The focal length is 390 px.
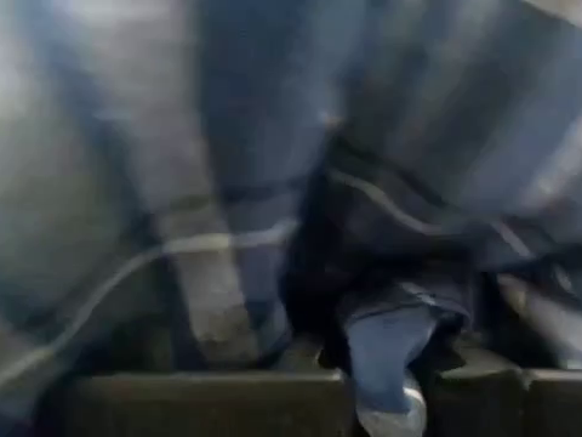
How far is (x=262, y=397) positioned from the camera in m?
0.035

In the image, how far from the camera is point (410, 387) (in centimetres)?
6.4

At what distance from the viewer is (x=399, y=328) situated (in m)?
0.072

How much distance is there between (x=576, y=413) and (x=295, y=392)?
26mm

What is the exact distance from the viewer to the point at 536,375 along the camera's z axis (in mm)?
34

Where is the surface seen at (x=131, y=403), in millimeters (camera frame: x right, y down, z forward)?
(-14, 17, 37)

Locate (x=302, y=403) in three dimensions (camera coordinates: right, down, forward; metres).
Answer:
(0.001, 0.017, 0.035)

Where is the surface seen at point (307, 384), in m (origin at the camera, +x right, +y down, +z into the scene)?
(0.002, 0.015, 0.035)

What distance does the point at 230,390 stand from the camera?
0.117 ft

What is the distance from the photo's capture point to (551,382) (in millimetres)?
33

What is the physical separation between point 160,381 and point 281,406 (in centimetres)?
1.1

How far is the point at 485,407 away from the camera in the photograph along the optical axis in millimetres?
38

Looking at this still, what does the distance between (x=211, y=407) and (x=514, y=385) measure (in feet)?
0.091

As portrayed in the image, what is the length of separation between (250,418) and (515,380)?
2.4cm

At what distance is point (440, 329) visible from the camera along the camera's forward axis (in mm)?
69

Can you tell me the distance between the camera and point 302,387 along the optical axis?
0.035 m
